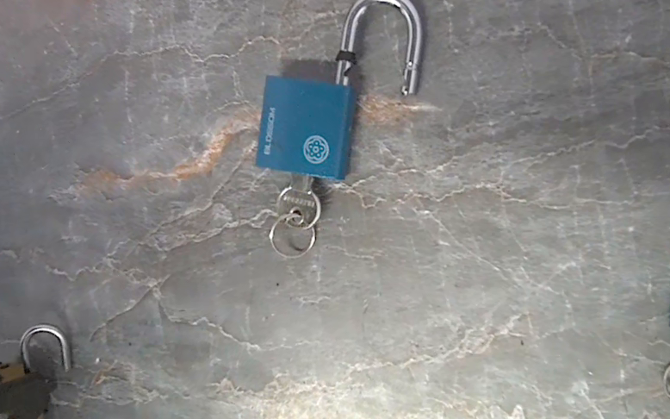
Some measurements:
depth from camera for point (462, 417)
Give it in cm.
22.2 cm.
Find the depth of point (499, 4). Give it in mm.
210 mm.
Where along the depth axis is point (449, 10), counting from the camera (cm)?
21.7 cm.
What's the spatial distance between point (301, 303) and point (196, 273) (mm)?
52 mm.
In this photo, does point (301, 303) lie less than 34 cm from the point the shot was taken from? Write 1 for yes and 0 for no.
1
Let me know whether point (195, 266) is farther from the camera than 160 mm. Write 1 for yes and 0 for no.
1
